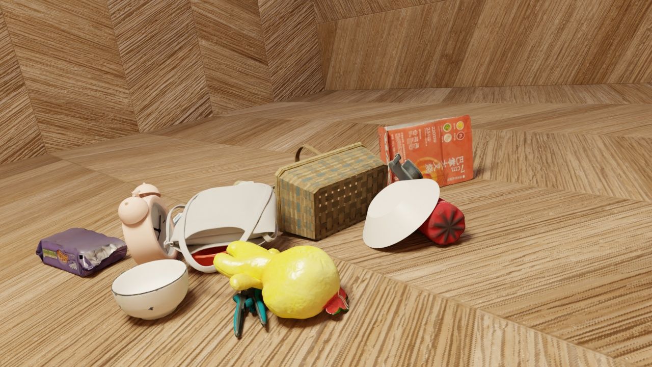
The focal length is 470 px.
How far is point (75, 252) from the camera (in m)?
0.940
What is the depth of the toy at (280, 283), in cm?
69.1
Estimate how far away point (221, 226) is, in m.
0.784
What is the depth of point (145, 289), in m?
0.704
